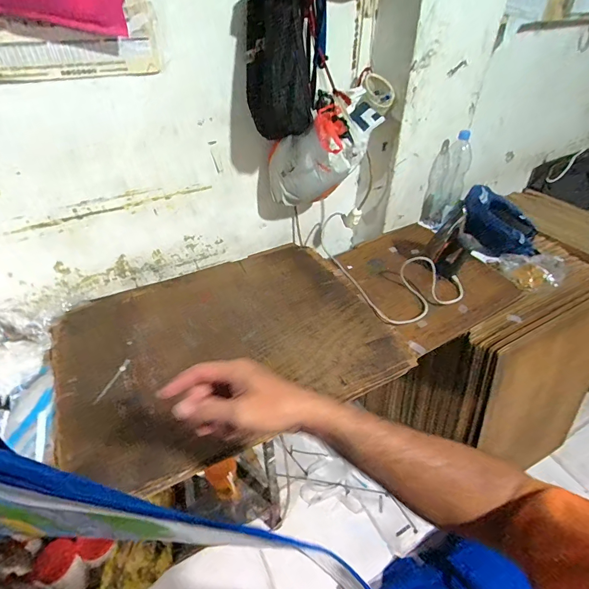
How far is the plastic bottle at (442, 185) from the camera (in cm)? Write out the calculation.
Edge pixels: (461, 130), (434, 229)
True size: about 35.7 cm
Size in the image = sqrt((461 - 434)^2 + (229 - 130)^2) = 103 px
Focal length: about 360 px
Distance from the camera = focal length * true size / size in the image = 360 * 35.7 / 103 = 124.8 cm
